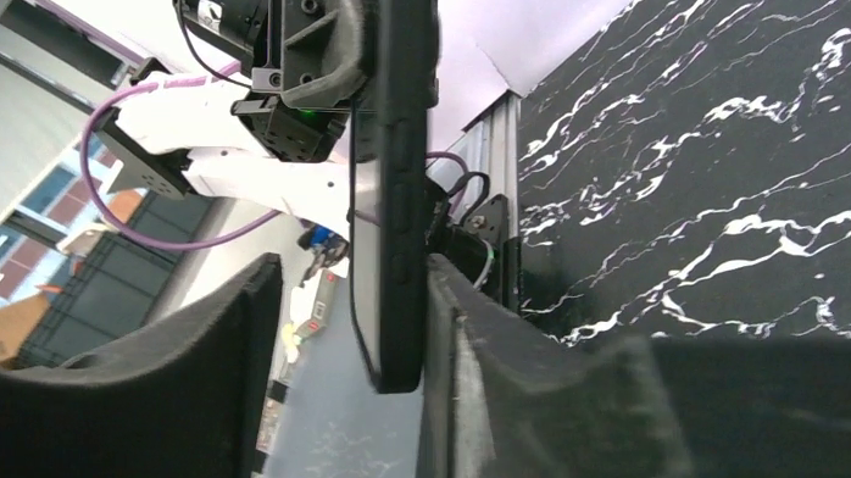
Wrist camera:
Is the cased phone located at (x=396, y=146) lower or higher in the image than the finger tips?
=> In the image, the cased phone located at (x=396, y=146) appears higher than the finger tips.
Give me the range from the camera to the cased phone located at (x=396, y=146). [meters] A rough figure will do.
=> 0.12 metres.
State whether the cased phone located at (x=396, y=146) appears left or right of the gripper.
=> Looks like right.
